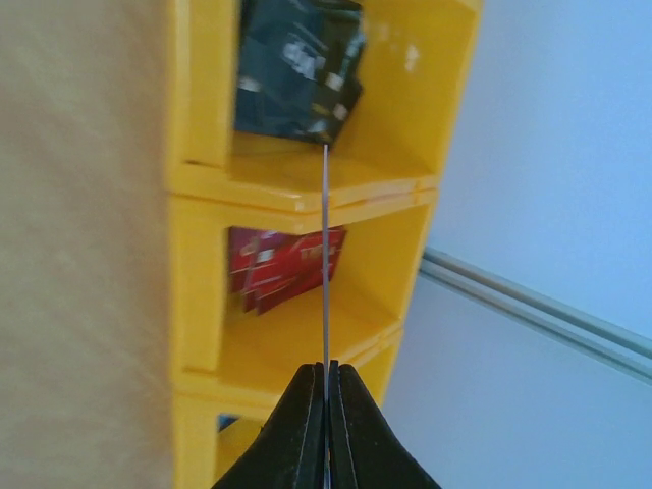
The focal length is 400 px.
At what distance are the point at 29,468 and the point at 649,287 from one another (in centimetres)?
46.5

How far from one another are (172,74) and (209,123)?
24 mm

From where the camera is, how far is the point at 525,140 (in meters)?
0.327

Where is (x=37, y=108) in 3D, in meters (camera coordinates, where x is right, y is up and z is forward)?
(-0.117, 0.055, 0.162)

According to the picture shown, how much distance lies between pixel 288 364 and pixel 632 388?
34.2 cm

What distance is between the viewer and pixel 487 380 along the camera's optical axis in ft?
1.360

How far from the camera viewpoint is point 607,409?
0.370 m

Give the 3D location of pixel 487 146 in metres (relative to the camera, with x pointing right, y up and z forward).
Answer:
(0.147, 0.085, 0.355)

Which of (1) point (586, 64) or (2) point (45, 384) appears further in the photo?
(1) point (586, 64)

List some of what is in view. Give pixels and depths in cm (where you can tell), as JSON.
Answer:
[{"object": "thin card", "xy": [326, 255]}, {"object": "yellow bins", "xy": [306, 326], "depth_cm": 29.5}]

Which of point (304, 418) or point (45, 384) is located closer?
point (304, 418)

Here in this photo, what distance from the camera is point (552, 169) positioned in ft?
1.070

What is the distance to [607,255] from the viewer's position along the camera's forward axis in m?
0.345

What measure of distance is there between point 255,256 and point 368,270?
108 mm

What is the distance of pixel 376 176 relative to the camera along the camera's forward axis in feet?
0.780

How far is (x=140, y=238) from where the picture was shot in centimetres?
21.6

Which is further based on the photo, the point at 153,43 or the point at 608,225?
the point at 608,225

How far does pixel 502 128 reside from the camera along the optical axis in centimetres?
33.7
